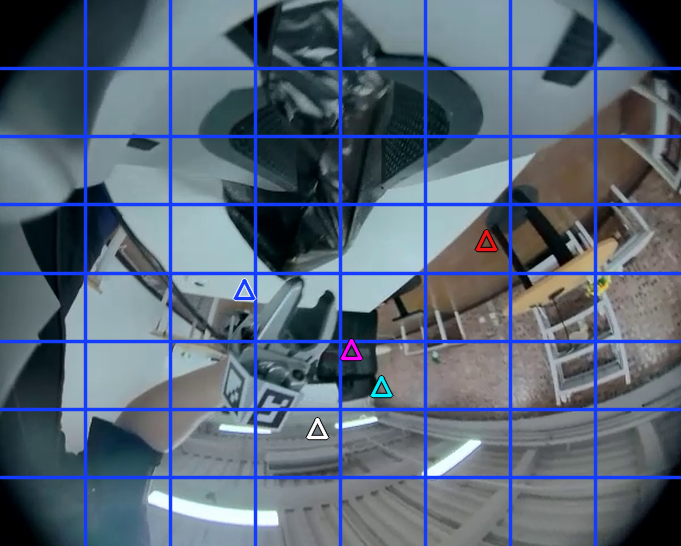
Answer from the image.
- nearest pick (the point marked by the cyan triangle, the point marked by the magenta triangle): the point marked by the magenta triangle
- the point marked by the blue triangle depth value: 1.3 ft
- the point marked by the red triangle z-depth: 4.7 ft
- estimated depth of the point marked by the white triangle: 13.8 ft
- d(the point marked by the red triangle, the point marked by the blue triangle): 6.8 ft
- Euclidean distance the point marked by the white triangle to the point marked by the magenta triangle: 17.9 ft
